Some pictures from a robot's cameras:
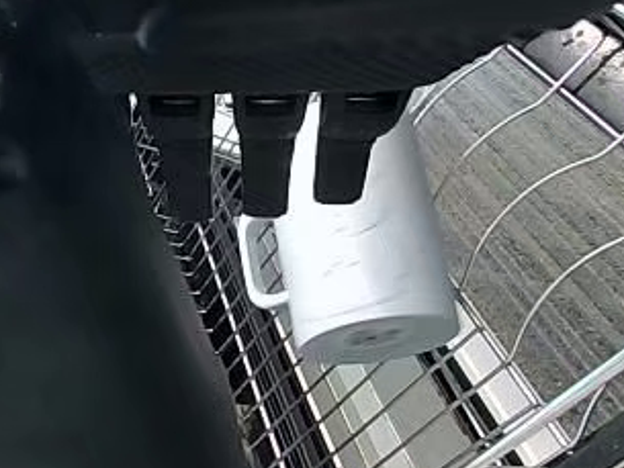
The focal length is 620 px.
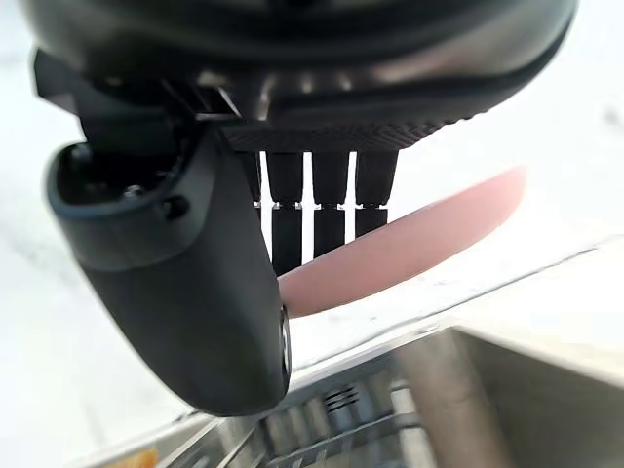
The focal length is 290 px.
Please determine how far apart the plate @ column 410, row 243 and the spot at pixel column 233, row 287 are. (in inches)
2.3 in.
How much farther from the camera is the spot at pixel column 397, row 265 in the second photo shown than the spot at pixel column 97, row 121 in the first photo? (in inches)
1.6 in.
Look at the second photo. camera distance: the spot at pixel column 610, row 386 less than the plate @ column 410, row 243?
No.
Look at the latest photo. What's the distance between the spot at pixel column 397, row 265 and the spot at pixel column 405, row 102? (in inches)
2.1 in.
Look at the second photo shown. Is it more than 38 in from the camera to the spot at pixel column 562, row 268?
No.
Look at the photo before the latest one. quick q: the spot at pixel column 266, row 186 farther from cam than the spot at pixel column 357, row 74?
Yes.
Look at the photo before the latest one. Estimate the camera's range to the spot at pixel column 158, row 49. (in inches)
2.4 in.
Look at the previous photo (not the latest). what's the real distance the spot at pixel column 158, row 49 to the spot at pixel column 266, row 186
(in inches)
3.9 in.
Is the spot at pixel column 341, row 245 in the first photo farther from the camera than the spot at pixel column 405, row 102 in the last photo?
Yes.
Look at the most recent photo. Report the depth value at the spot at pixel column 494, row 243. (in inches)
19.8 in.
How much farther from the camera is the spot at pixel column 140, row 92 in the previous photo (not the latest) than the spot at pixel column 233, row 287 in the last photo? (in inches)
0.9 in.
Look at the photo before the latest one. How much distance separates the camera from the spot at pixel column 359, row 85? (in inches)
3.1 in.
